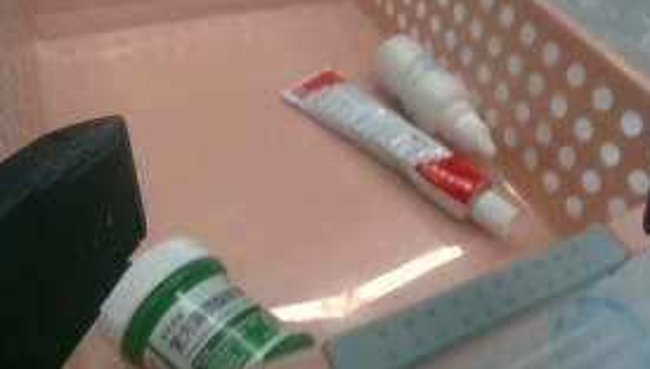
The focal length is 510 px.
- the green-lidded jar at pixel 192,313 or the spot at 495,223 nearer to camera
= green-lidded jar at pixel 192,313
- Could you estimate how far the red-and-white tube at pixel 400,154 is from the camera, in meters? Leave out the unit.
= 0.231
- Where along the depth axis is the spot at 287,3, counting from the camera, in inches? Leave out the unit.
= 13.1
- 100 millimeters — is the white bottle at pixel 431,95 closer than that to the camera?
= Nope.
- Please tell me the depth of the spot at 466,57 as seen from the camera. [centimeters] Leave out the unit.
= 25.0
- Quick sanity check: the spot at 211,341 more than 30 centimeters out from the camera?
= Nope.
